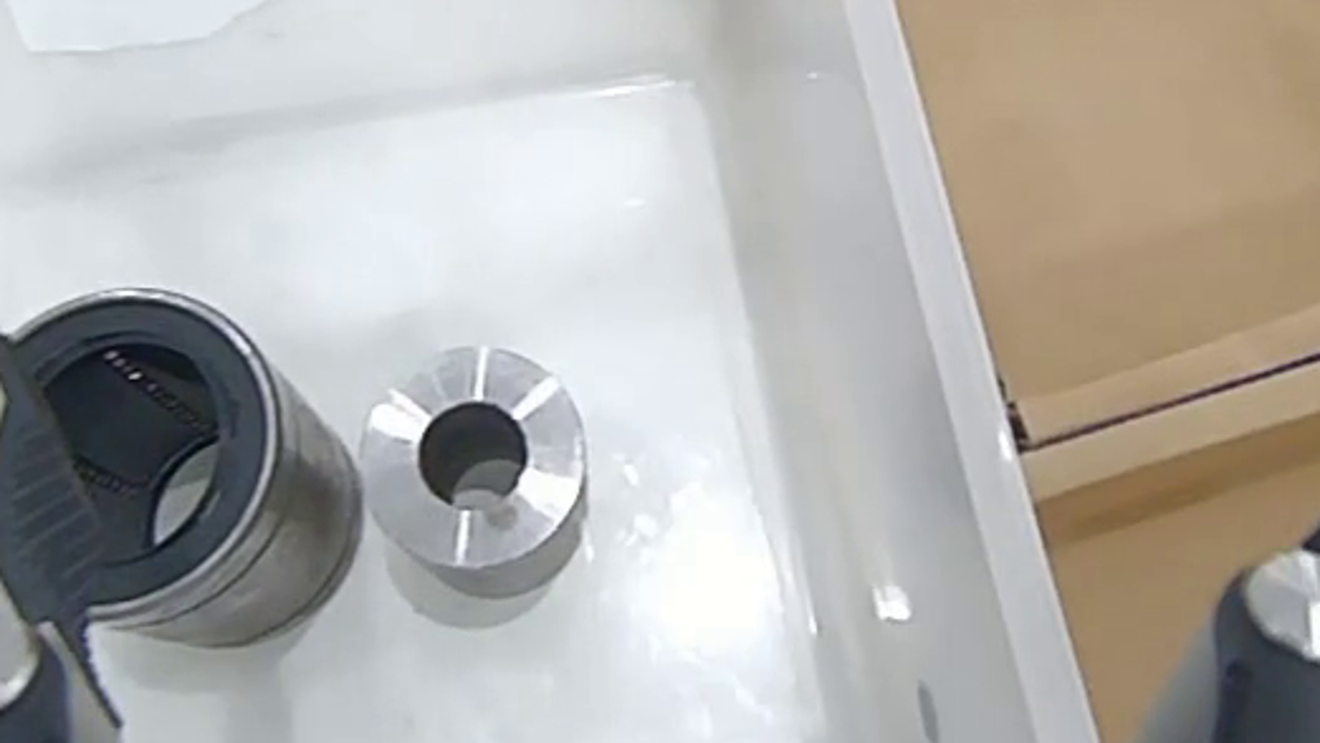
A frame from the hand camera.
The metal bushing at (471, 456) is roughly 0.037 m across.
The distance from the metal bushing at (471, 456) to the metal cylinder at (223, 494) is 0.046 m.
